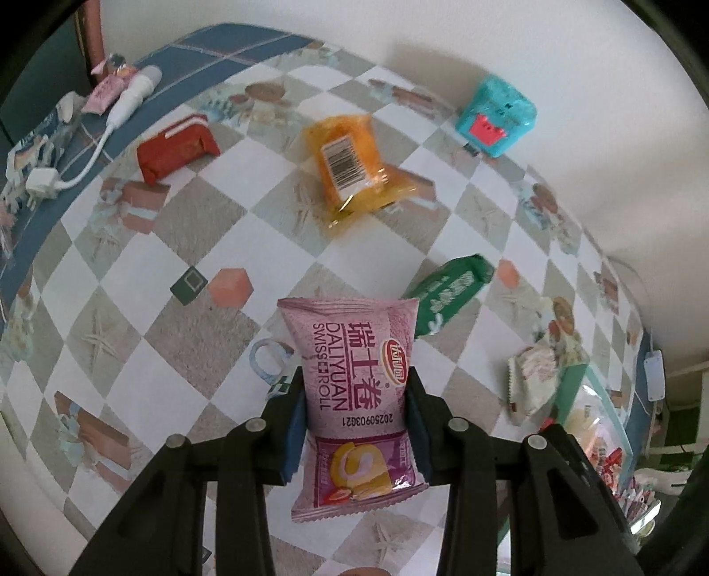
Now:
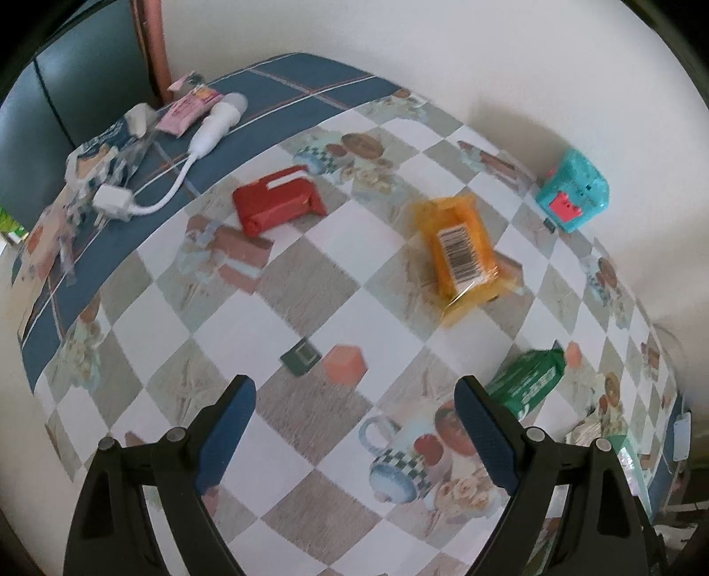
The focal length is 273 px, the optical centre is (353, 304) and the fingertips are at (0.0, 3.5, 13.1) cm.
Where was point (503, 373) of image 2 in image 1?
[414, 287]
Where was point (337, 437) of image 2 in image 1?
[228, 365]
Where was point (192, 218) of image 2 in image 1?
[105, 181]
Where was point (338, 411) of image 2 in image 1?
[226, 336]
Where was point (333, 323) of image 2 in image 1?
[219, 248]
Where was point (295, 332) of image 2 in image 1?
[184, 262]
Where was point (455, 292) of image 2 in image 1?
[340, 200]
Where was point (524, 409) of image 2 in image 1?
[436, 319]
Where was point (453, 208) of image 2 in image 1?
[339, 125]
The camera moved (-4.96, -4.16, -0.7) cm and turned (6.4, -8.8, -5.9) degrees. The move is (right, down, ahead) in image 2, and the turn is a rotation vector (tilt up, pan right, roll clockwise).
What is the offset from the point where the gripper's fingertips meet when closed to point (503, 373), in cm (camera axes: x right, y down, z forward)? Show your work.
Same point in image 1: (414, 287)
Lens distortion: too large to triangulate
Depth by eye ≈ 19.7 cm
Right of the camera ≈ 12.5 cm
Down from the camera ≈ 5.7 cm
From the fingertips = (right, down, depth) − fingertips = (12.5, 5.7, 19.7) − (0.0, 3.5, 13.1) = (12.5, 2.2, 6.6) cm
Between the fingers? no
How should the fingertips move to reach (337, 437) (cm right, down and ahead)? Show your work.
Same point in image 1: (228, 365)
Lens distortion: too large to triangulate
Depth by eye ≈ 17.2 cm
Right of the camera ≈ -1.1 cm
Down from the camera ≈ 9.2 cm
From the fingertips = (right, down, depth) − fingertips = (-1.1, 9.2, 17.2) − (0.0, 3.5, 13.1) = (-1.1, 5.7, 4.1) cm
Between the fingers? no
